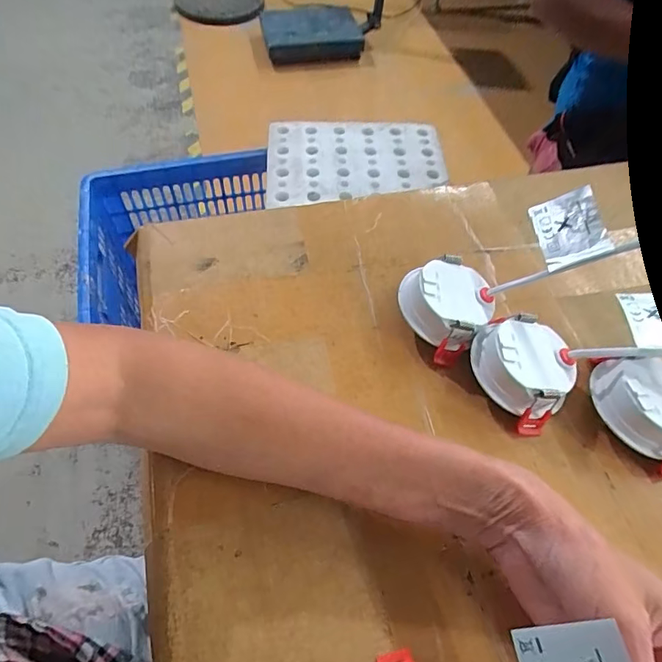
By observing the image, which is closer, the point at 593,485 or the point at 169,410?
the point at 169,410

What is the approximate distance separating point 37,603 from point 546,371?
1.251ft

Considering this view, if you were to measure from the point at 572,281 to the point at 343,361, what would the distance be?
205 millimetres

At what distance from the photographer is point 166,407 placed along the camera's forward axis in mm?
238

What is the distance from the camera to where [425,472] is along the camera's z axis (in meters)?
0.24

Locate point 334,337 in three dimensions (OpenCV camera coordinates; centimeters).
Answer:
(0.2, 0.5, 34.7)

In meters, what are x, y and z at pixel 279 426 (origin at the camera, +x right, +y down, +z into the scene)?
(-0.026, 0.049, 0.241)

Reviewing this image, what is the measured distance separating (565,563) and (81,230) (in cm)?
95.5

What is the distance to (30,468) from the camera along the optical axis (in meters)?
1.05

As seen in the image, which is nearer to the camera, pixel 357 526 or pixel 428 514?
pixel 428 514

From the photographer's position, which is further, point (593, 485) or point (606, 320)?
point (606, 320)

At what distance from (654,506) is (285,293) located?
28.5 cm

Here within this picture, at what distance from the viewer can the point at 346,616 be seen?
0.831 feet

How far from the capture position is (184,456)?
10.35 inches

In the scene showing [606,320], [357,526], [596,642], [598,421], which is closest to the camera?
[596,642]

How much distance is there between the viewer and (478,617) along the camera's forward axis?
0.845ft

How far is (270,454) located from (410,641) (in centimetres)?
12.3

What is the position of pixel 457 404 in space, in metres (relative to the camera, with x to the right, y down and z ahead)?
(0.088, 0.051, 0.326)

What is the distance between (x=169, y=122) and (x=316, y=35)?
0.69 metres

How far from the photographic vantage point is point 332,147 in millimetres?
1003

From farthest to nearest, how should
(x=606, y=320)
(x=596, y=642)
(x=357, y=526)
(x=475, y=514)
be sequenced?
(x=606, y=320)
(x=357, y=526)
(x=475, y=514)
(x=596, y=642)

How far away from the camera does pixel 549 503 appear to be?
0.754ft

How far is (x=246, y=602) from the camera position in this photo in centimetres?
25.2
